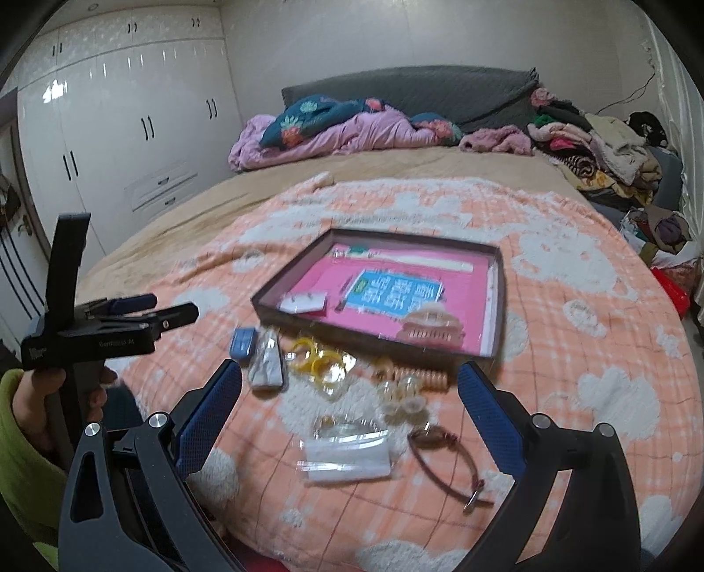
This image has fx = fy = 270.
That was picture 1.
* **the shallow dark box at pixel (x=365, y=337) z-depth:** 27.5 centimetres
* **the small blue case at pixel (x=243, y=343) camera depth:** 31.2 centimetres
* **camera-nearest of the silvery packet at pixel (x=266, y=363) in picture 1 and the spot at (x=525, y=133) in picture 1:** the silvery packet at pixel (x=266, y=363) in picture 1
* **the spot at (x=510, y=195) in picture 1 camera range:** 63.0 centimetres
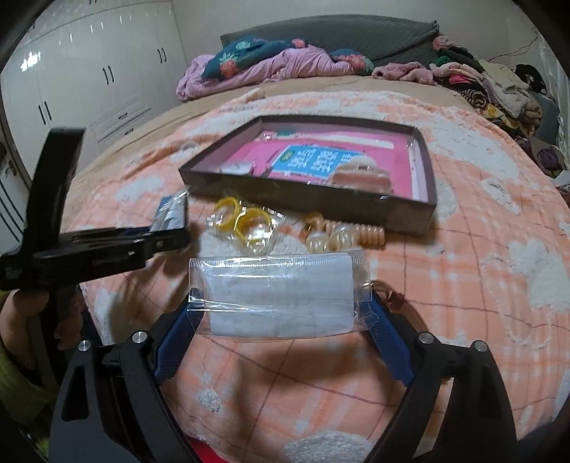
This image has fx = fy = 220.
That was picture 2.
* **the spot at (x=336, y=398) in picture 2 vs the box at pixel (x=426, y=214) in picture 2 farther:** the box at pixel (x=426, y=214) in picture 2
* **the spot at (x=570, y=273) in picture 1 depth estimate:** 34.0 centimetres
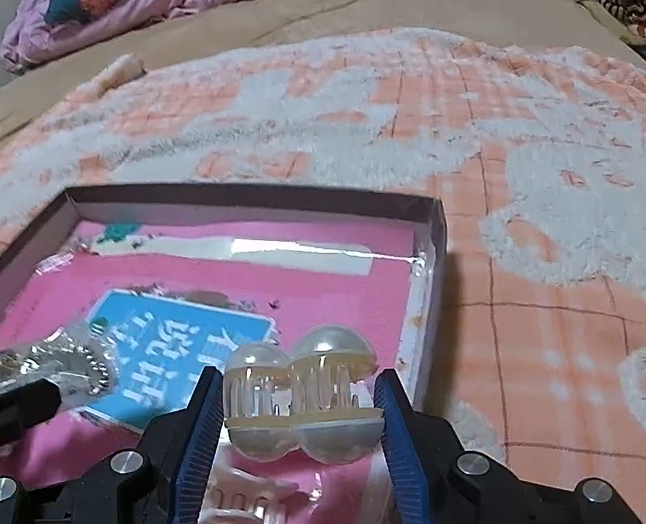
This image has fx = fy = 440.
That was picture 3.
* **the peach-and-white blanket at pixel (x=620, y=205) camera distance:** 26.8 centimetres
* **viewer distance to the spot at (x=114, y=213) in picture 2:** 31.1 centimetres
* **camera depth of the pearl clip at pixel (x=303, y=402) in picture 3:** 10.1 centimetres
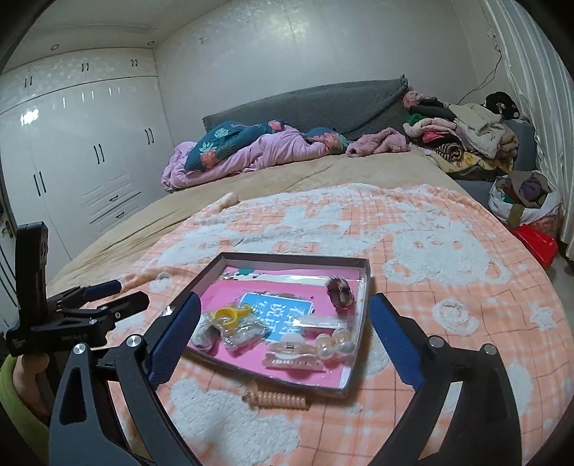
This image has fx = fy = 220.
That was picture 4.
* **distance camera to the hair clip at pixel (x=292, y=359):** 21.5 centimetres
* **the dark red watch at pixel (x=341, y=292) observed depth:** 29.9 centimetres
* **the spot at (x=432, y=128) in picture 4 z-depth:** 112.8 centimetres
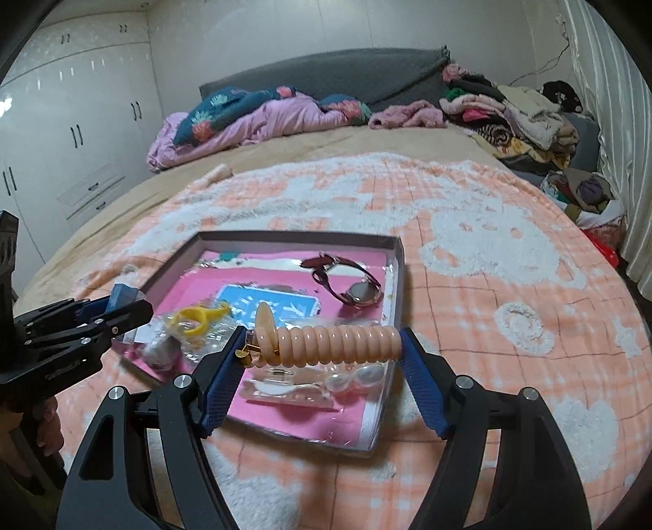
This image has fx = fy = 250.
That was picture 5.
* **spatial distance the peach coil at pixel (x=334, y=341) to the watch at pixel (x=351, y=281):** 18.1 centimetres
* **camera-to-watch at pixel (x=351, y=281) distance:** 28.0 centimetres
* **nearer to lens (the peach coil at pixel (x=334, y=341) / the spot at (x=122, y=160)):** the peach coil at pixel (x=334, y=341)
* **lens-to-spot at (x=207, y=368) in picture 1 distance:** 31.2 centimetres
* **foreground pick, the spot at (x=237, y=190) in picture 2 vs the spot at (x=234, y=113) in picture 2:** the spot at (x=237, y=190) in picture 2
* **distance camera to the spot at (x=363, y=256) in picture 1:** 46.5 centimetres
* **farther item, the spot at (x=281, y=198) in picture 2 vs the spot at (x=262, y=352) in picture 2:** the spot at (x=281, y=198) in picture 2
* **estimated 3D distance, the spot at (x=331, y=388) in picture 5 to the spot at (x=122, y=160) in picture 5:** 278.3 centimetres
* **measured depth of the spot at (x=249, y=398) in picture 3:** 10.8 centimetres
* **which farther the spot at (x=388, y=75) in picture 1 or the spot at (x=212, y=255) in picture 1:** the spot at (x=388, y=75) in picture 1
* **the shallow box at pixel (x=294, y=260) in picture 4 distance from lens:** 40.5 centimetres
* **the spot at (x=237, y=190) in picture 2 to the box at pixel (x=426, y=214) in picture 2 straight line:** 19.3 centimetres
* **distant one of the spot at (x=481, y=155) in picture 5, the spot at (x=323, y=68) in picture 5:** the spot at (x=323, y=68) in picture 5
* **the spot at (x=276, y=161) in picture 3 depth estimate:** 36.4 centimetres
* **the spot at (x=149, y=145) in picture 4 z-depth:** 226.6 centimetres
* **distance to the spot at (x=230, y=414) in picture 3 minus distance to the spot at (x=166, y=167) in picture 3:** -27.7 centimetres
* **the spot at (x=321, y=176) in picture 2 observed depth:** 26.1 centimetres
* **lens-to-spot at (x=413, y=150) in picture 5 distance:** 73.2 centimetres
